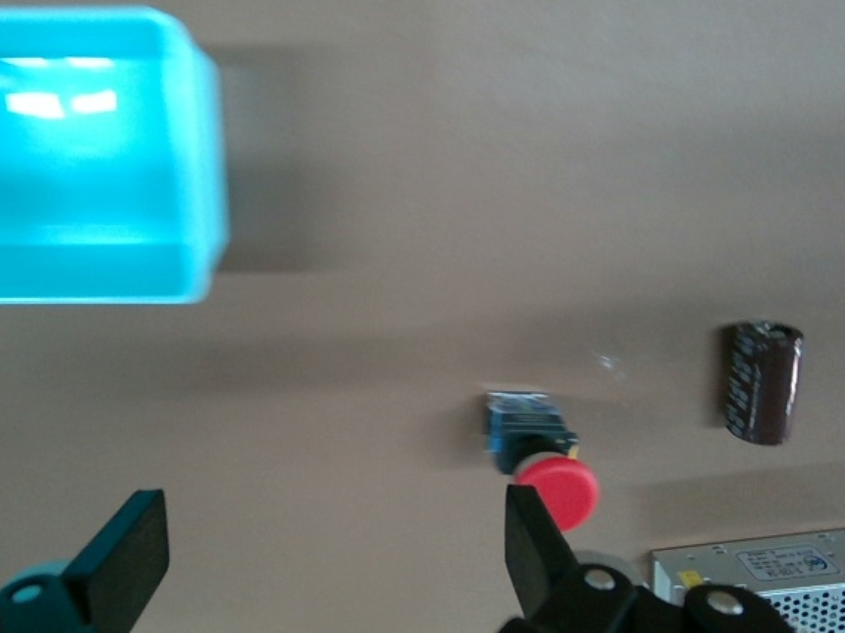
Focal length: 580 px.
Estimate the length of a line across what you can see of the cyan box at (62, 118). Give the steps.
Physical size ≈ 10.9 cm
Edge pixels: (62, 9), (62, 303)
Size in the image = 303 - 9 = 294 px
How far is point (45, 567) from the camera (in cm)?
34.5
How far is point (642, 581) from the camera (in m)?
0.355
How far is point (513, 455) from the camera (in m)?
0.279
